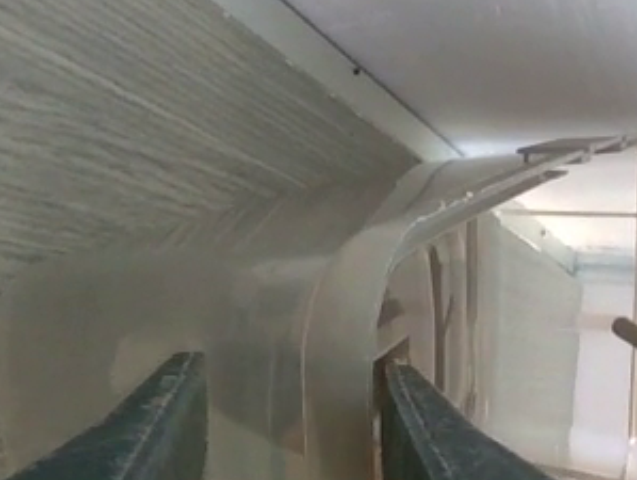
[request] Say which is nearer to the lens: the spot at pixel (280, 427) or the spot at pixel (103, 444).
[reply] spot at pixel (103, 444)
[request] How much distance separates the camera from the spot at pixel (503, 99) (centimetres)?
[reply] 44.1
[request] What distance is the spot at pixel (116, 308) from the camera at (centimetres)?
[reply] 18.2
[request] How much extra depth does the spot at pixel (393, 126) have over the spot at pixel (269, 86) (centimetres)?
[reply] 12.5
[request] Distance of the spot at pixel (540, 312) from the lens (centimetres)?
[reply] 53.2
